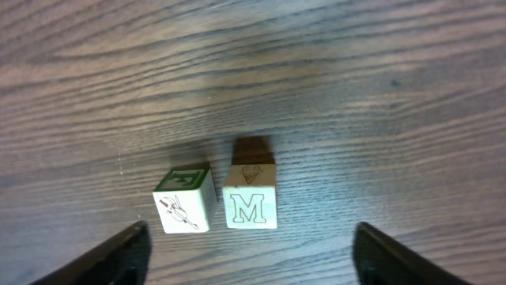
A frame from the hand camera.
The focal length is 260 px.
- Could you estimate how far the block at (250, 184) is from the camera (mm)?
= 145
